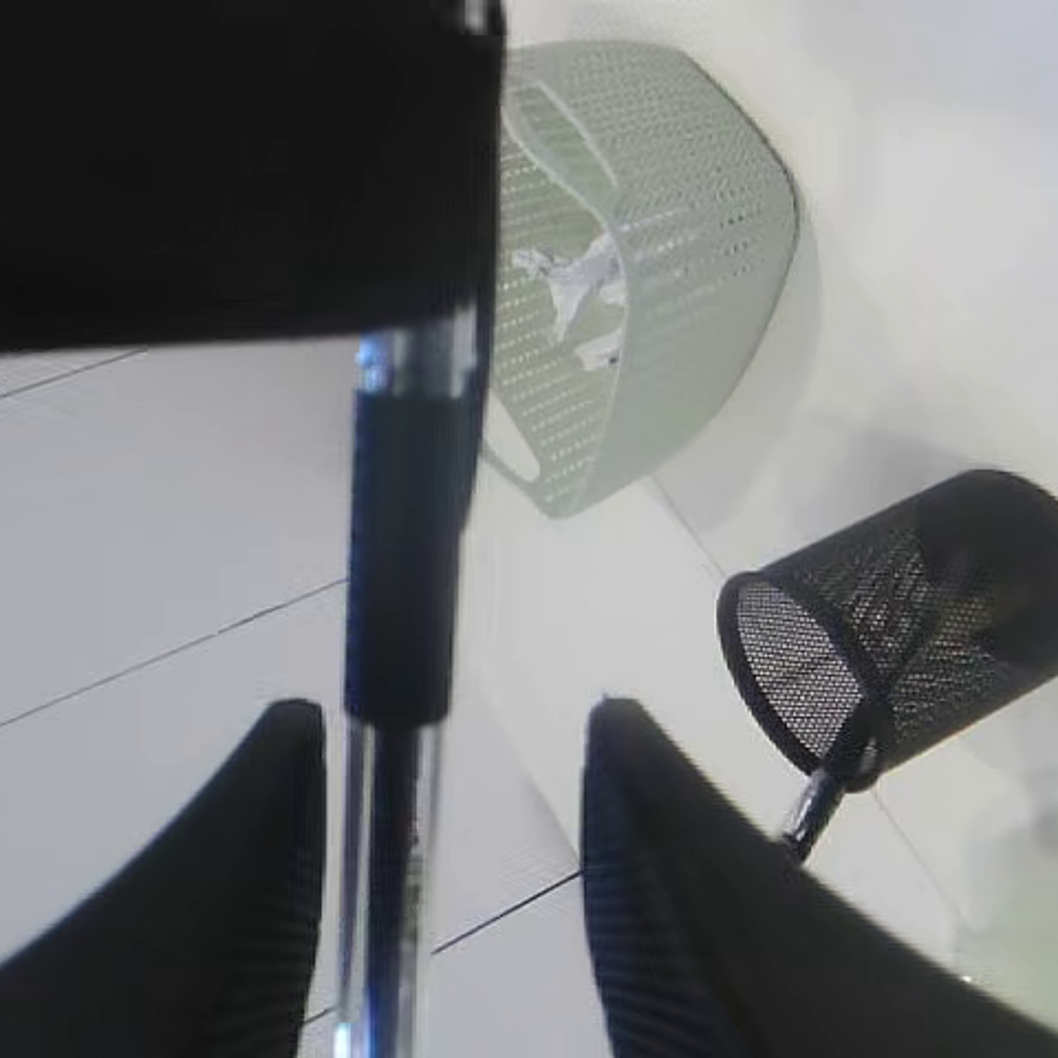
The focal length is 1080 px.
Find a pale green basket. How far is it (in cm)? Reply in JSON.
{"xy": [651, 223], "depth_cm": 39.6}
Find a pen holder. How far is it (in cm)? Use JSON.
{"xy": [924, 609], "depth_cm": 35.2}
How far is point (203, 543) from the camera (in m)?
1.22
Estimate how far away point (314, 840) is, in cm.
10.9
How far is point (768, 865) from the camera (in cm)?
8.5
